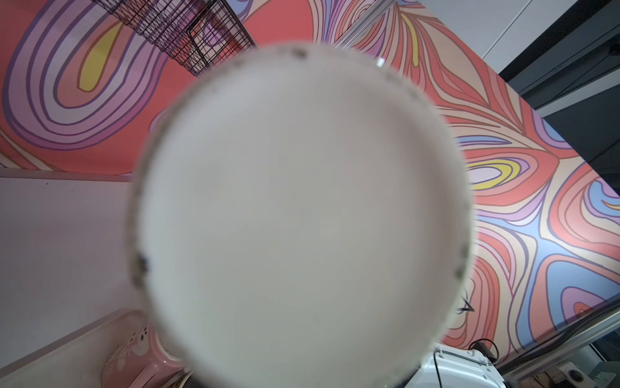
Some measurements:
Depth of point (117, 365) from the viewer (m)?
0.296 m

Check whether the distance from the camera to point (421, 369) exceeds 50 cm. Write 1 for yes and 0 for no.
0

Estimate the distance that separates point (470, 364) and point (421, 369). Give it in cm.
12.6 cm

